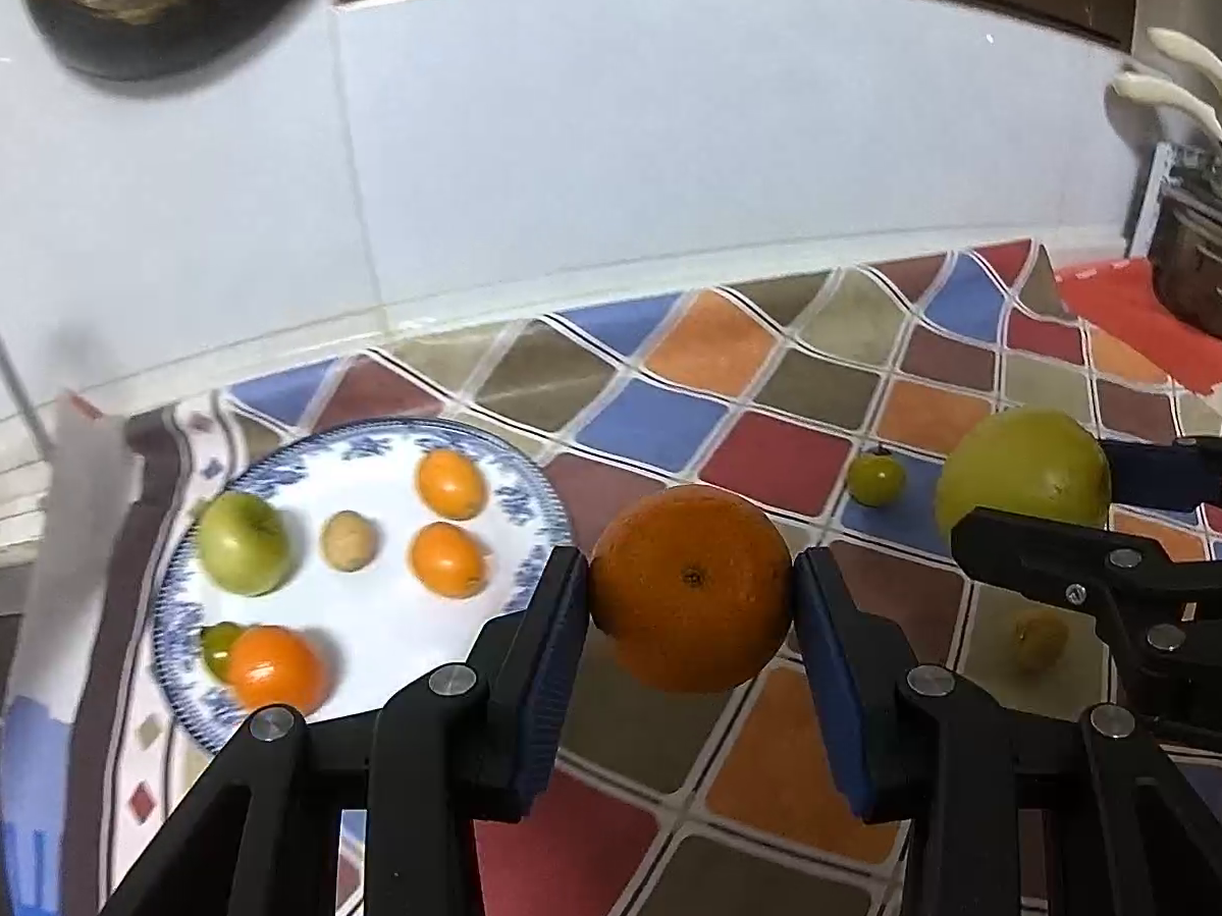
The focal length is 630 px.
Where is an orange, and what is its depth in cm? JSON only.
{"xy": [688, 569], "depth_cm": 10.7}
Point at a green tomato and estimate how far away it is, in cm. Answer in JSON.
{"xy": [875, 477], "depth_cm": 29.1}
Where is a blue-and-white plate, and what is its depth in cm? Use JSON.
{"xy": [377, 625], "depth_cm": 23.4}
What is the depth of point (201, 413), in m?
0.298
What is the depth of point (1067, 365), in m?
0.413
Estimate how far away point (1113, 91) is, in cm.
44.8
